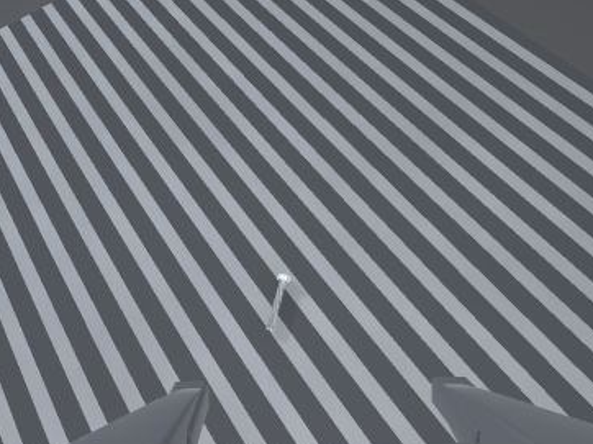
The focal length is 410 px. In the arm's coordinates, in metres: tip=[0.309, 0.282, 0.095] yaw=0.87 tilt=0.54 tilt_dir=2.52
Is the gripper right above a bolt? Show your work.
Bolt: at (277, 300)
Where the gripper would land: (310, 406)
Gap right in the picture ≈ -0.015 m
Gap up in the picture ≈ 0.053 m
Picture right, in the arm's axes = (cos(yaw), sin(yaw)) = (cos(0.87), sin(0.87)) = (0.645, 0.764)
Picture up, in the arm's axes = (-sin(yaw), cos(yaw)) = (-0.764, 0.645)
Move = gap right × picture right + gap up × picture up = -0.015 × (0.645, 0.764) + 0.053 × (-0.764, 0.645) = (-0.050, 0.023) m
Goal = tip + move = (0.309, 0.282) + (-0.050, 0.023) = (0.259, 0.305) m
Length of the move = √((-0.050)² + 0.023²) = 0.055 m
Lined up (within 0.02 m)? 0.055 ≥ 0.02, so no
